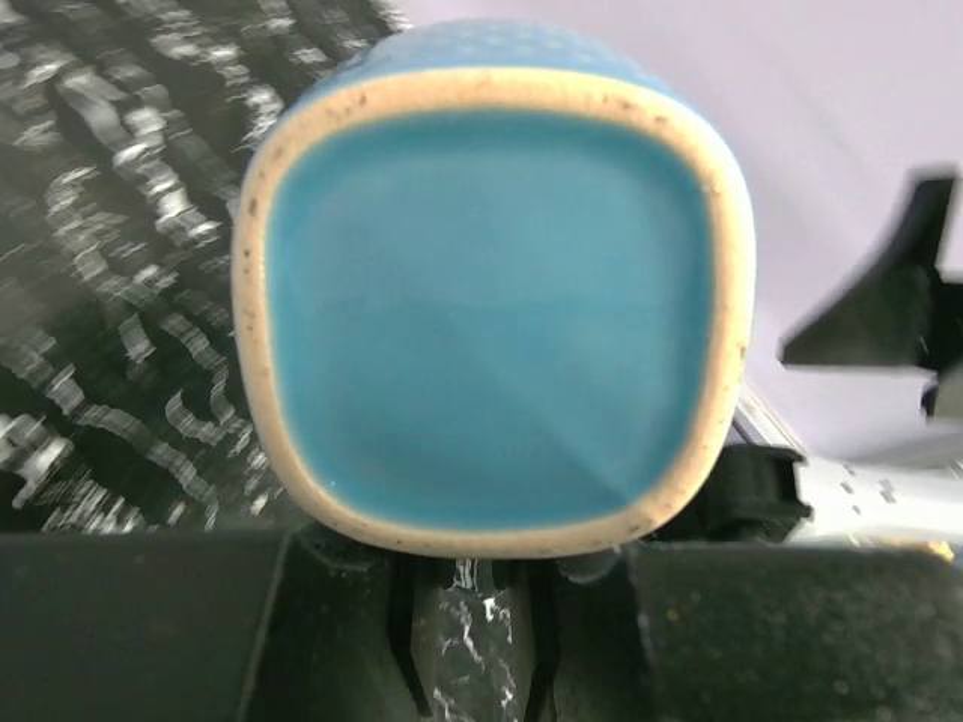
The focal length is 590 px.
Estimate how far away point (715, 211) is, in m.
0.057
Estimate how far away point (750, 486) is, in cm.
47.3
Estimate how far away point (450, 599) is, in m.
0.432
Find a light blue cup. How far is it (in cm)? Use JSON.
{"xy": [492, 233], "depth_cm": 5.8}
